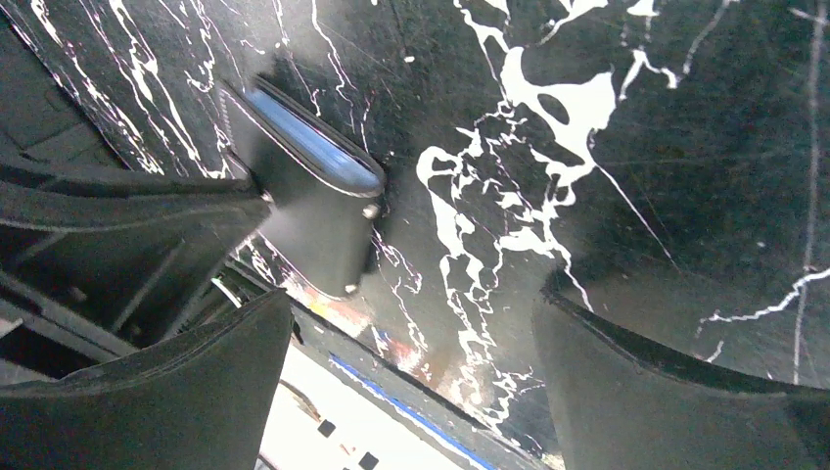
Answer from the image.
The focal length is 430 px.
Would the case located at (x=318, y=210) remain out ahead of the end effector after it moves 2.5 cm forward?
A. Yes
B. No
A
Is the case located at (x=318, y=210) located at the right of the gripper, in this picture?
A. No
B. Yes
A
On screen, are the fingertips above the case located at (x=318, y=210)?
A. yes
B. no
B
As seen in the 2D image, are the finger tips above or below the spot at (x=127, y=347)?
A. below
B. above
B
